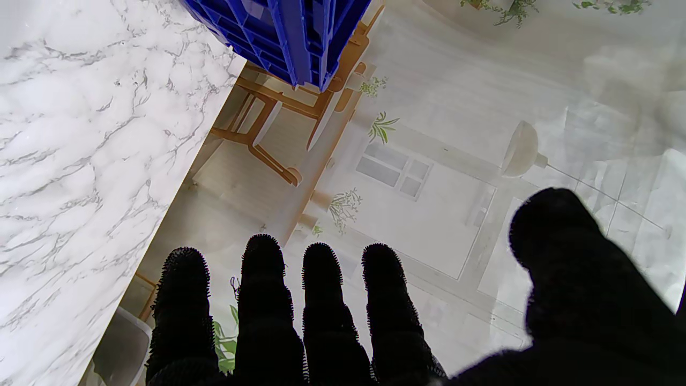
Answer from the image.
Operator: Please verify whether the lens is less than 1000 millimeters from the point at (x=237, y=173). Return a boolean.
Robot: True
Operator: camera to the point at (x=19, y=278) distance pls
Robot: The estimated depth of the point at (x=19, y=278) from the camera is 251 millimeters.
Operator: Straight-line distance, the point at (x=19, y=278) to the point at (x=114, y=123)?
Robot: A straight line from the point at (x=19, y=278) to the point at (x=114, y=123) would be 158 millimeters long.
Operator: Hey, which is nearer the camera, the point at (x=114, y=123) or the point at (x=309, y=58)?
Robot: The nearer to the camera, of the point at (x=114, y=123) and the point at (x=309, y=58), is the point at (x=309, y=58).
